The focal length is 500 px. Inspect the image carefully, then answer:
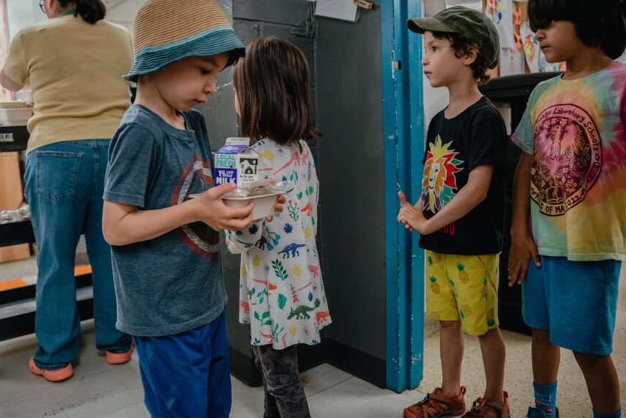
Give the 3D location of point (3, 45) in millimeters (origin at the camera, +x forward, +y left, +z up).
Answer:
(5403, 3393, 1796)

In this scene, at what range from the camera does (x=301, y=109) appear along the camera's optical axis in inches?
56.7

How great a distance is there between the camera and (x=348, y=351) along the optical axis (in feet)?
6.70

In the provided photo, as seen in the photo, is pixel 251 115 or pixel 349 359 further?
pixel 349 359

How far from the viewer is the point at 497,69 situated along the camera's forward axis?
268 cm

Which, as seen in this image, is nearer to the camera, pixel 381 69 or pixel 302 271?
pixel 302 271

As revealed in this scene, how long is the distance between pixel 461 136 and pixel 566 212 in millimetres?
358

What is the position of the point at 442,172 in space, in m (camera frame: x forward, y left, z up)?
(1.55, -0.40, 0.11)

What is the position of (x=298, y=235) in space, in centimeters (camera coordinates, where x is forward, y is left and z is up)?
(141, 4, -7)

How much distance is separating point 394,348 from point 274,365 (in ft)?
1.99

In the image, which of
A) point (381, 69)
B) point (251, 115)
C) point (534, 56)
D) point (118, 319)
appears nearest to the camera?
point (118, 319)

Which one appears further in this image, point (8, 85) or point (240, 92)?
point (8, 85)

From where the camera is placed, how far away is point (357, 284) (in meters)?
1.96

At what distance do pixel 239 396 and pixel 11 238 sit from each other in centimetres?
124

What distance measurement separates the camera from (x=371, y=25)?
5.85 ft

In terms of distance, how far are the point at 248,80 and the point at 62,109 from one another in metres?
1.02

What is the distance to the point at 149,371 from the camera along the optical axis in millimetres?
1065

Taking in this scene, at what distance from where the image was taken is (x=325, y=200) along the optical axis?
206 cm

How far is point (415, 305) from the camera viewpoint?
1870 mm

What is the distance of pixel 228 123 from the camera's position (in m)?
1.87

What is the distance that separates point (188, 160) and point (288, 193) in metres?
0.40

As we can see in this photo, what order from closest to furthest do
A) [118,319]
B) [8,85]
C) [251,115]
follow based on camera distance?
[118,319] < [251,115] < [8,85]

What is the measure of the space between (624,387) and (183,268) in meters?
1.74
